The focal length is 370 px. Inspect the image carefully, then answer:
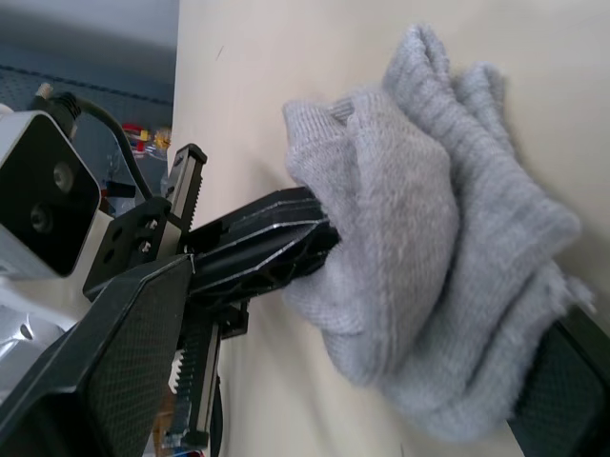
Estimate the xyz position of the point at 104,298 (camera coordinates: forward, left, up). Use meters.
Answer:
(0.070, 0.038, -0.014)

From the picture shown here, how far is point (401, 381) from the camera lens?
7.7 centimetres

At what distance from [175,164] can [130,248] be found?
57 mm

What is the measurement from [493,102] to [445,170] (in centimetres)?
2.7

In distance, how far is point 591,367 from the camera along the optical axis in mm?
58

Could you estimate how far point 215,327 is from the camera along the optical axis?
0.488ft

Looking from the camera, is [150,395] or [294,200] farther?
[294,200]

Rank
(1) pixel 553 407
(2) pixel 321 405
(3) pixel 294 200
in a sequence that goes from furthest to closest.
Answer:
(2) pixel 321 405, (3) pixel 294 200, (1) pixel 553 407

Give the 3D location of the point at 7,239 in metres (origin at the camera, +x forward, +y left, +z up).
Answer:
(0.106, 0.086, -0.004)

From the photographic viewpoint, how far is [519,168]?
67 millimetres

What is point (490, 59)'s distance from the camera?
0.086m

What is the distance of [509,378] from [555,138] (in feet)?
0.160

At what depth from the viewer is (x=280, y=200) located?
0.359 ft

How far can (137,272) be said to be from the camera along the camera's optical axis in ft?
0.260

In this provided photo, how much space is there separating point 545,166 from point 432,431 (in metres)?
0.061

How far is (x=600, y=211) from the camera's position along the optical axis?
0.228ft

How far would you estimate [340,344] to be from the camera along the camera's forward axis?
0.079 meters

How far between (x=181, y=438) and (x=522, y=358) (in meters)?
0.107

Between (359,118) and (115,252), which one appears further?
(115,252)

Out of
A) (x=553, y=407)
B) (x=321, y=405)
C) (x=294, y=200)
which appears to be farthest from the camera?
(x=321, y=405)

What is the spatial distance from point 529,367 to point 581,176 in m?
0.038

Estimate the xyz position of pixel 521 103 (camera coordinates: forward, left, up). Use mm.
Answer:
(80, -48, 27)
